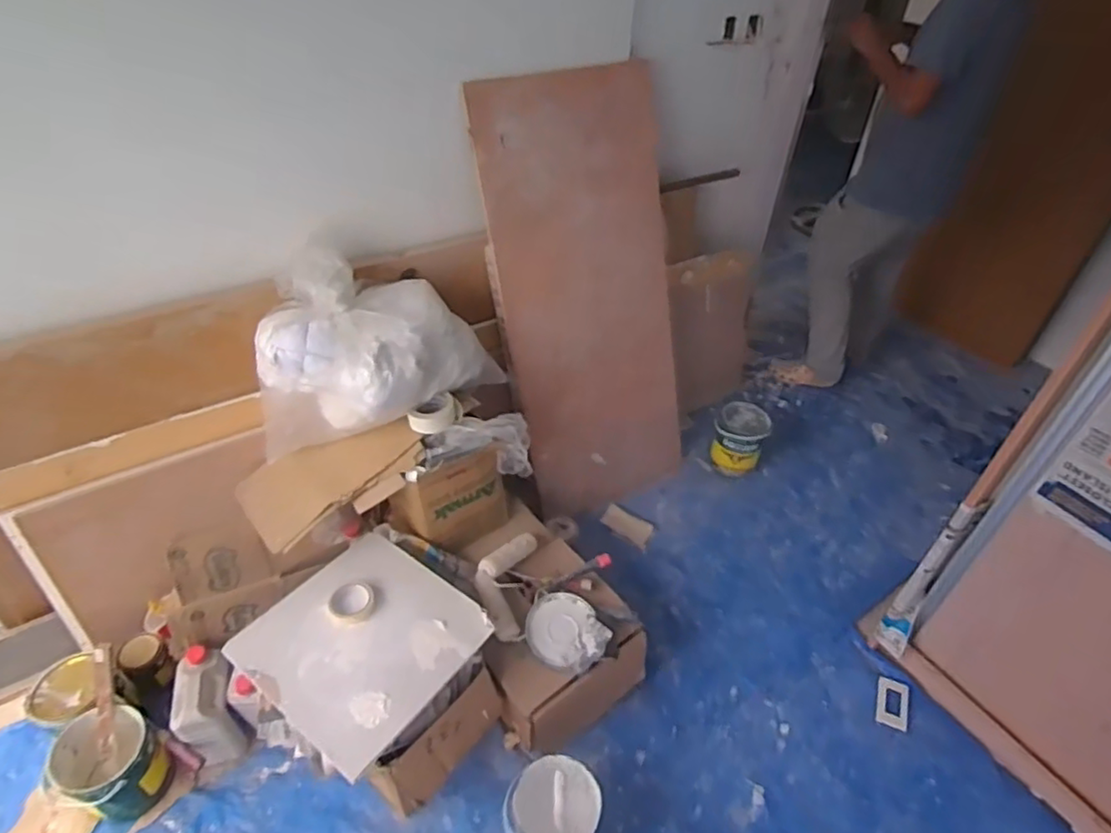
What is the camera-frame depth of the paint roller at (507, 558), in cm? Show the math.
Edge pixels: (478, 572), (535, 536)
Physical span across the line of sight ≈ 16.8 cm
Span in the image = √((535 − 478)² + (572 − 536)²) = 67 px
Focal length ≈ 650 px
Depth = focal length × physical span ÷ span in the image = 650 × 16.8 ÷ 67 = 163.0 cm
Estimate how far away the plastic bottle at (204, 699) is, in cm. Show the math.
Edge pixels: (188, 647), (220, 765)
Physical span across the line of sight ≈ 27.2 cm
Span in the image = √((220 − 188)² + (765 − 647)²) = 122 px
Depth = focal length × physical span ÷ span in the image = 650 × 27.2 ÷ 122 = 144.9 cm
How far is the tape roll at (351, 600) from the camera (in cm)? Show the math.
Edge pixels: (327, 603), (375, 603)
Physical span across the line of sight ≈ 10.4 cm
Span in the image = 375 − 327 = 48 px
Depth = focal length × physical span ÷ span in the image = 650 × 10.4 ÷ 48 = 140.8 cm
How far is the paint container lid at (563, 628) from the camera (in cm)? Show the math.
Edge pixels: (524, 632), (612, 632)
Physical span across the line of sight ≈ 20.2 cm
Span in the image = 612 − 524 = 88 px
Depth = focal length × physical span ÷ span in the image = 650 × 20.2 ÷ 88 = 149.2 cm
